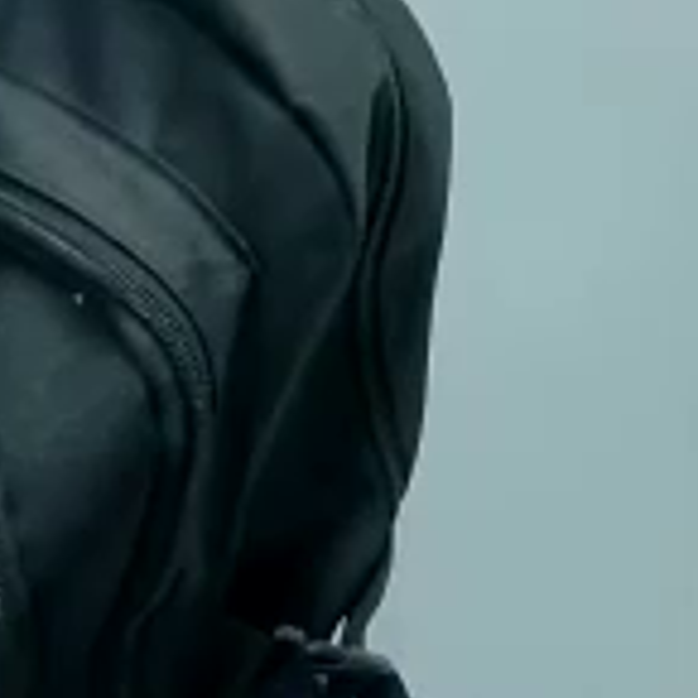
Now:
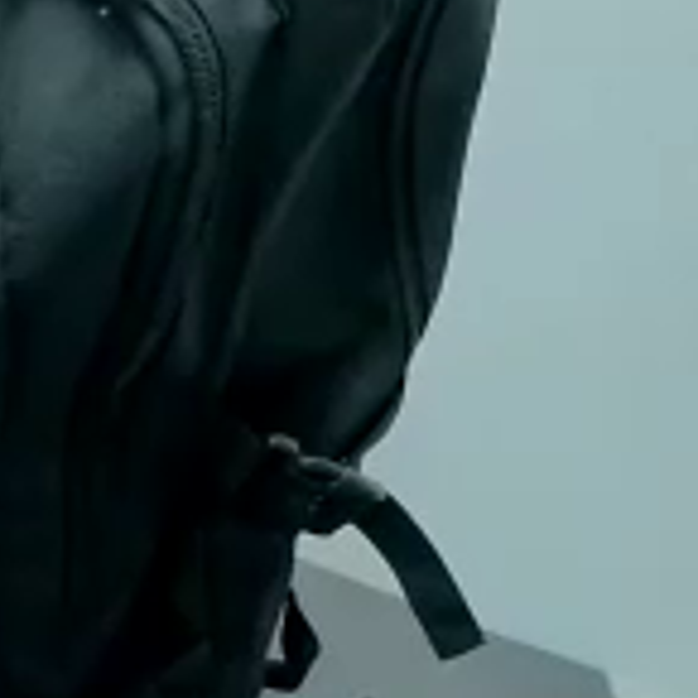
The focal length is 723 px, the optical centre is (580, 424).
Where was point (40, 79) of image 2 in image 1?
[25, 369]
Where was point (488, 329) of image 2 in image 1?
[453, 418]
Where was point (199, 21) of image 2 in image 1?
[175, 307]
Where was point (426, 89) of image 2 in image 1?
[388, 273]
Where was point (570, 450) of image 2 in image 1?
[544, 528]
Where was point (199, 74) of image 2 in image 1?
[184, 363]
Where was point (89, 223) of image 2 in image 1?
[97, 518]
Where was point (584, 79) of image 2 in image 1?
[528, 162]
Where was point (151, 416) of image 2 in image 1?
[164, 640]
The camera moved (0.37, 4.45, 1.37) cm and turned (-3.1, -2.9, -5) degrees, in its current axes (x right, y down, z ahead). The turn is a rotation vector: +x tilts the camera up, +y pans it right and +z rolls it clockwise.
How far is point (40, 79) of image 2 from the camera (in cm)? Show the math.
Same point in image 1: (25, 369)
Lens distortion: too large to triangulate
Depth by eye ≈ 12.3 cm
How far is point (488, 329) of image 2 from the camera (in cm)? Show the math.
Same point in image 1: (453, 418)
Lens distortion: small
With the camera's turn undone = (453, 418) rotated by (3.1, 2.9, 5) degrees = (493, 370)
Shift in y = 370 - 329 = 41 px
Pixels from centre = 370 - 424 = -54 px
Depth = (focal length × move down - pixels from centre × move ahead) / shift = (723 × 4.45 - (-54) × 1.37) / 41 = (3217.35 - (-73.98)) / 41 = 3291.33 / 41 = 80.3 cm
